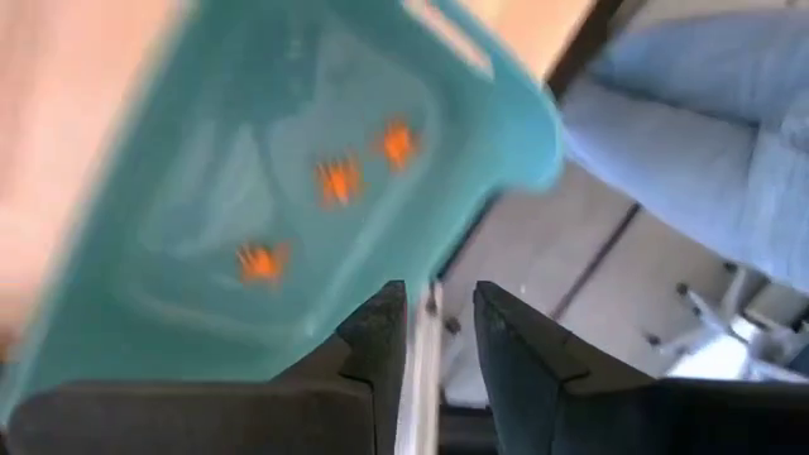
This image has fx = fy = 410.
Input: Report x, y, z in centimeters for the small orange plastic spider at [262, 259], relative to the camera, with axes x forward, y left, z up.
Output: [22.3, 7.9, -1.6]
